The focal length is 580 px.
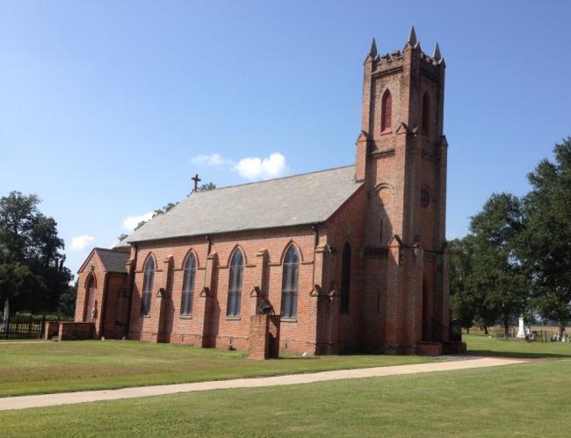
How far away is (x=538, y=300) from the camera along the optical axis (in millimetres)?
43656

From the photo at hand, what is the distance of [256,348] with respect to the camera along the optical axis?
2531cm

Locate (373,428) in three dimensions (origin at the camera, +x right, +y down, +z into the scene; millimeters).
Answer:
(1435, 3412, 9398)

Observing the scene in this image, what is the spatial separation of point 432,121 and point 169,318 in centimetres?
2050

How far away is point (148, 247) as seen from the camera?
40.7m

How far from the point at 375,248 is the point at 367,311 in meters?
3.39

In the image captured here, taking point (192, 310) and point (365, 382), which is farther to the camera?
point (192, 310)

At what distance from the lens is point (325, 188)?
34.2 meters

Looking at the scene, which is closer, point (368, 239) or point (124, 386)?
point (124, 386)

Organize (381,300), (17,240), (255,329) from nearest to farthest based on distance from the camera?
(255,329)
(381,300)
(17,240)

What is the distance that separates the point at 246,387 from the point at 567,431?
292 inches

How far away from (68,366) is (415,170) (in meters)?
20.1

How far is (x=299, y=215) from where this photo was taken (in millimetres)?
31547

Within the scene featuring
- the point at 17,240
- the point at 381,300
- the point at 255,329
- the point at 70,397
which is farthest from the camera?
the point at 17,240

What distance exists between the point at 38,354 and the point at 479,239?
39322 millimetres

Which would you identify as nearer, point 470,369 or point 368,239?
point 470,369

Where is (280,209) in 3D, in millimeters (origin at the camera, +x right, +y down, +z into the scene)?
(-284, -568, 34000)

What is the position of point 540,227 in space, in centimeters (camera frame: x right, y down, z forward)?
(1883, 65, 4266)

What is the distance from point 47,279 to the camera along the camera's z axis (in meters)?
78.9

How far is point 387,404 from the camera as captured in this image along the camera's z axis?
11805 millimetres

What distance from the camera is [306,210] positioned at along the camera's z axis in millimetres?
31875

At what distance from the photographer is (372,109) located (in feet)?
110

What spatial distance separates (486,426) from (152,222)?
37.4 meters
